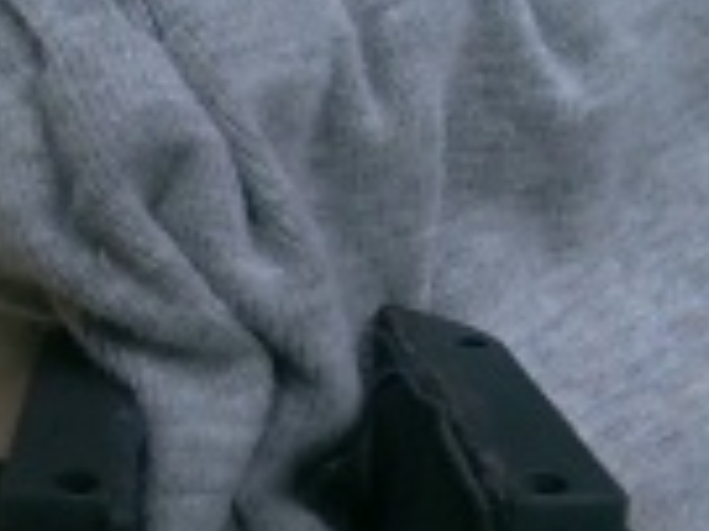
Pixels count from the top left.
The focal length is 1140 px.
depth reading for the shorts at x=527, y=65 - 11.4 cm
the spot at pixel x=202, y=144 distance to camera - 9.0 cm
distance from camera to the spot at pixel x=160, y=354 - 8.7 cm
